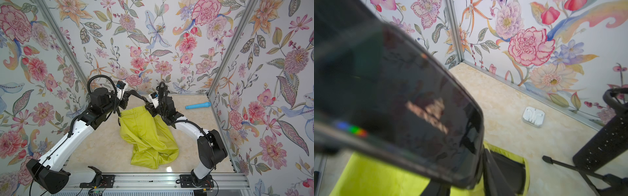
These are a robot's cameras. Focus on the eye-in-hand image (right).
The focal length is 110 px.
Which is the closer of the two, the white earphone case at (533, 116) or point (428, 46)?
The white earphone case at (533, 116), by the look of it.

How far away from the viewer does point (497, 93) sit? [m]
Its depth is about 0.476m.

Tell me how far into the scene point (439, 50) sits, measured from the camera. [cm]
The depth is 67.7cm.

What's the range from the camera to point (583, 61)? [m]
Estimated at 0.293m.

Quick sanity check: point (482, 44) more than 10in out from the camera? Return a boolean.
true

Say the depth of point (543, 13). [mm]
That's 310mm.

